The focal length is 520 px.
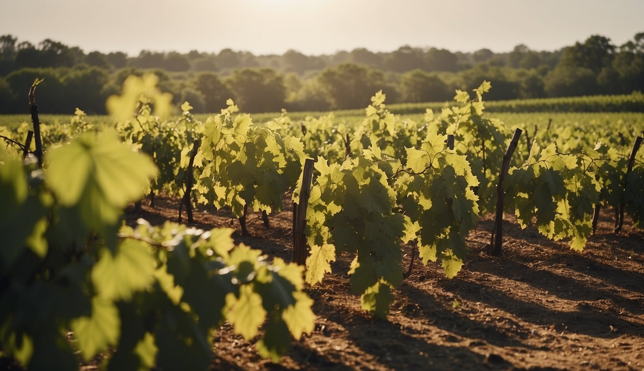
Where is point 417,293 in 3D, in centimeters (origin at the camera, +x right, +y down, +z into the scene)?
(91, 103, 502)

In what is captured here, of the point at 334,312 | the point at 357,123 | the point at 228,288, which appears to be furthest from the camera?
the point at 357,123

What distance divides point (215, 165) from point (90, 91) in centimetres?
6317

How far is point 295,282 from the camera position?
2.75m

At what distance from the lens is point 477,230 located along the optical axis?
8.37 m

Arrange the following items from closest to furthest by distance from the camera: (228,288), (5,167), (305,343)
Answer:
(5,167) → (228,288) → (305,343)

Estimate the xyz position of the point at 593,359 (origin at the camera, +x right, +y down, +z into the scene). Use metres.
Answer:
(1.93, 1.23, 3.72)

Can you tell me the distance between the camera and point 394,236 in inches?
167

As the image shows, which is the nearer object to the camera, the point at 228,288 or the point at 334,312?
the point at 228,288

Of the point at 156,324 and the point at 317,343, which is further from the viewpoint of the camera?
the point at 317,343

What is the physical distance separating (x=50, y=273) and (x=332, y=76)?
239 feet

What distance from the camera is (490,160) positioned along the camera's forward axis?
25.3 ft

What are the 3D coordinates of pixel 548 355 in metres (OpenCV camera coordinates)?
(1.62, 1.21, 3.74)

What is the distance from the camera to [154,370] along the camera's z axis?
3.16 metres

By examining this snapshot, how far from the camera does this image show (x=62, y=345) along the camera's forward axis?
239cm

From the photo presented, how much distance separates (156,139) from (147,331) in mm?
6445

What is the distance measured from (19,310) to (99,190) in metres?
0.84

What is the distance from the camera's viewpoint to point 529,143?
37.7 ft

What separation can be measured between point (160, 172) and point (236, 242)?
254 cm

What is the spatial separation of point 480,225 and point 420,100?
69958 millimetres

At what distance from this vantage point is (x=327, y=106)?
74.0 metres

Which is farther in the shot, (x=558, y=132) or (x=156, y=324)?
(x=558, y=132)

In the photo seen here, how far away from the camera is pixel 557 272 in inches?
238
